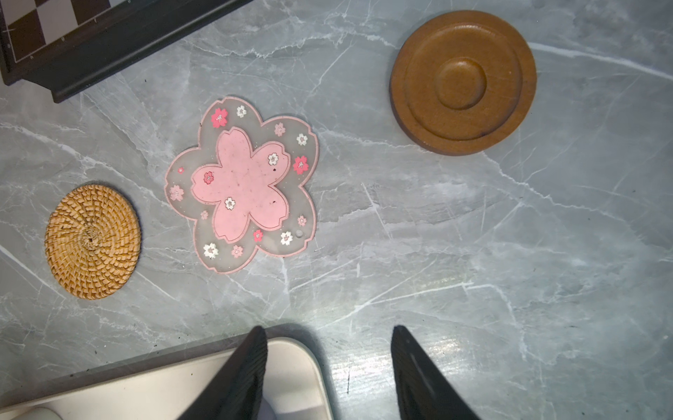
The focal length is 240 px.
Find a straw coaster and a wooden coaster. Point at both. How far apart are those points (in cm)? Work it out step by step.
Straw coaster: at (92, 239), depth ≈ 23.7 cm
Wooden coaster: at (463, 79), depth ≈ 19.5 cm
Difference in the image plane ≈ 37.3 cm
Depth difference = 23.7 − 19.5 = 4.2 cm
Total distance = √(difference in the image plane² + depth difference²) = √(37.3² + 4.2²) = 37.5 cm
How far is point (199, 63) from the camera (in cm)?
23.3
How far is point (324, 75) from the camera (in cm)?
21.6
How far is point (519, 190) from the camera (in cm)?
19.2
